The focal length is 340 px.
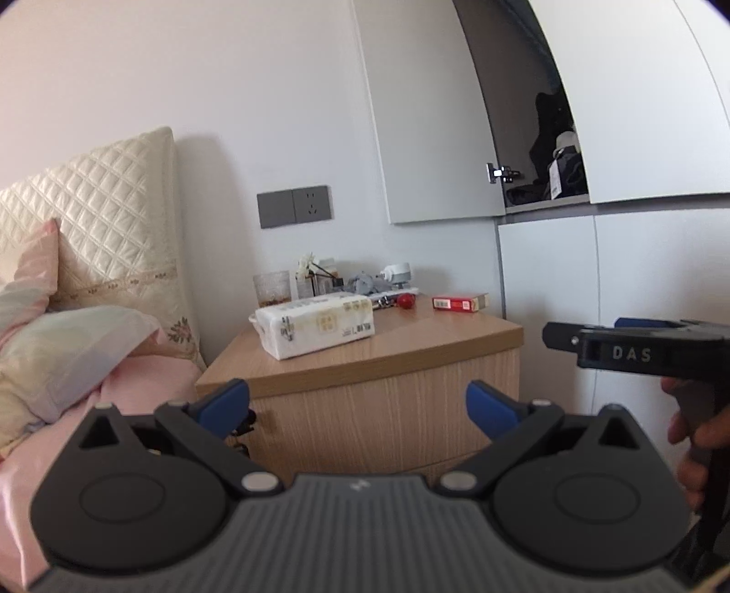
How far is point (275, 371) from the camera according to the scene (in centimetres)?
35.8

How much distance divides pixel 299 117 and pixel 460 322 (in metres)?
0.644

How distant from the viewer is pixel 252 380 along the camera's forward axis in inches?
13.73

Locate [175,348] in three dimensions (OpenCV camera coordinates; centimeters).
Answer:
(-38.8, 9.3, 62.2)

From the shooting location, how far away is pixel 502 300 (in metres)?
0.953

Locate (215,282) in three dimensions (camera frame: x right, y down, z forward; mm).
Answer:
(-352, -51, 752)

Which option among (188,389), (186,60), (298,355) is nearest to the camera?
(298,355)

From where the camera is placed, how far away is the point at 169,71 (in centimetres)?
63.6

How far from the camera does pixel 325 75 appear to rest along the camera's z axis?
2.443ft

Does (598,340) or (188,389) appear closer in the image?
(598,340)

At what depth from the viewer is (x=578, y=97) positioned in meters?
0.490

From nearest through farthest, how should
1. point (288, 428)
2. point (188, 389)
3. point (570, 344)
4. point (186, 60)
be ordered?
point (570, 344) < point (288, 428) < point (188, 389) < point (186, 60)

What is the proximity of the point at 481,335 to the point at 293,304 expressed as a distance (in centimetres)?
24.2

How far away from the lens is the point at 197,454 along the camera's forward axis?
0.065m

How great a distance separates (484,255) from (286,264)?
54.9 centimetres

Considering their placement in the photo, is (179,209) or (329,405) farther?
(179,209)

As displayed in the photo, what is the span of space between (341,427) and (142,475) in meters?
0.350

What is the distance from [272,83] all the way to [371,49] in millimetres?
291

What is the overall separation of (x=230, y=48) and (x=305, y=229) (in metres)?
0.573

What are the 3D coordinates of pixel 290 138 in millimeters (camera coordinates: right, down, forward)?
(-178, -409, 754)

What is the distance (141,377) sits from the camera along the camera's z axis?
0.437m

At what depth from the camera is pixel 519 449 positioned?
0.222 ft

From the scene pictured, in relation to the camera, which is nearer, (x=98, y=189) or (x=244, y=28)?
(x=98, y=189)
